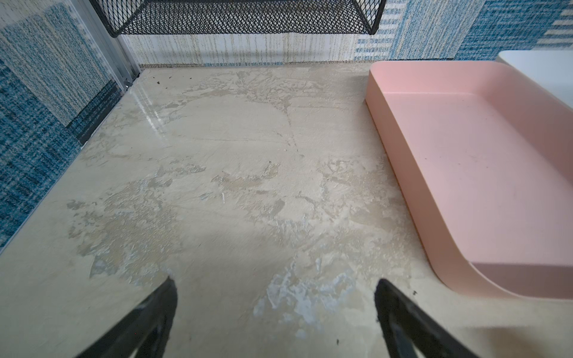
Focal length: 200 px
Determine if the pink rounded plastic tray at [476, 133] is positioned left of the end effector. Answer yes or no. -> No
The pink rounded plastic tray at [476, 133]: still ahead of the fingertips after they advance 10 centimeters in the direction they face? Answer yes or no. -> Yes
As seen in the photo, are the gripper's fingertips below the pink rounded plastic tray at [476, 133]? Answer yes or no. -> Yes
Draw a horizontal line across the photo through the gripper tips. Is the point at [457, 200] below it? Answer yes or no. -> No
